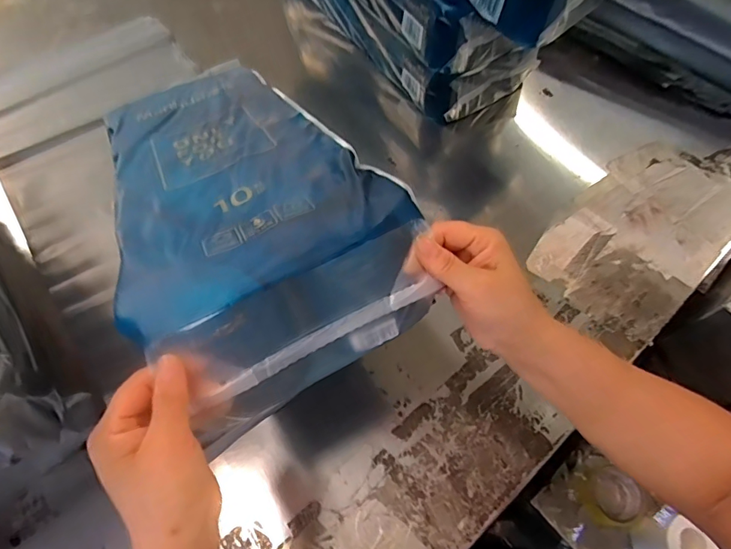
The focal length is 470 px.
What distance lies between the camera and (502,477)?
0.575 meters

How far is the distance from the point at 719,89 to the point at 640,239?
1.177 ft

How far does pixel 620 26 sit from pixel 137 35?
34.45 inches

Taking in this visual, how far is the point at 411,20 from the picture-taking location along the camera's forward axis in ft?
2.334

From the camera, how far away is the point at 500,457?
585 mm

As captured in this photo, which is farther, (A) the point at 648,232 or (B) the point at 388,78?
(B) the point at 388,78

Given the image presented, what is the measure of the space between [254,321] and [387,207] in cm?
12.1

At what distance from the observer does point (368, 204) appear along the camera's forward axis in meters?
0.340

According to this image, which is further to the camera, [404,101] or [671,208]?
[404,101]

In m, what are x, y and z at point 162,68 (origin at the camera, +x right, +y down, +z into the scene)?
(-0.349, -0.355, 0.811)

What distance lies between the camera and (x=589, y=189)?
0.766 m

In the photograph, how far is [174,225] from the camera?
1.290ft

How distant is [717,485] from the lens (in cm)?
32.0

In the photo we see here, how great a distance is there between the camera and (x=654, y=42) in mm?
859

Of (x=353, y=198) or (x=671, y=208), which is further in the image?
(x=671, y=208)

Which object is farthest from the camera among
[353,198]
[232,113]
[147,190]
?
[232,113]

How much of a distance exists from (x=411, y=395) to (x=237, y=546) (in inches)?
10.56

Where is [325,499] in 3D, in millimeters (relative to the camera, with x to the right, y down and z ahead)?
(-48, 267, 559)

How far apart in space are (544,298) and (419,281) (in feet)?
1.372

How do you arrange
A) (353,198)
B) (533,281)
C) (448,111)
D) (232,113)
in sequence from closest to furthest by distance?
(353,198)
(232,113)
(533,281)
(448,111)

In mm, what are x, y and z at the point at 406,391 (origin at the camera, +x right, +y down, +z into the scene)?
(54, 154, 622)

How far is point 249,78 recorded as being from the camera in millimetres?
667

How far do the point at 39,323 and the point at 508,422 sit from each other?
2.168ft
